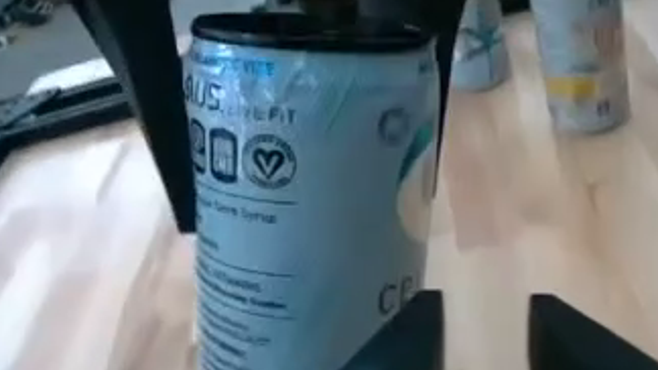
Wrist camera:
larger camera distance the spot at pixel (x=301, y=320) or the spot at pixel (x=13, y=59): the spot at pixel (x=13, y=59)
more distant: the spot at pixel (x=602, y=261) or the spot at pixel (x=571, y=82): the spot at pixel (x=571, y=82)
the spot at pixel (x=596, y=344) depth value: 3.1 in
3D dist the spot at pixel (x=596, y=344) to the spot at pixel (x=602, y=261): 12.0 in
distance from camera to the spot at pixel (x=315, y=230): 5.0 in
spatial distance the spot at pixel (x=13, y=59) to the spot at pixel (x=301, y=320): 157.4 in
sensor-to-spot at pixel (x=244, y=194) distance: 5.1 in
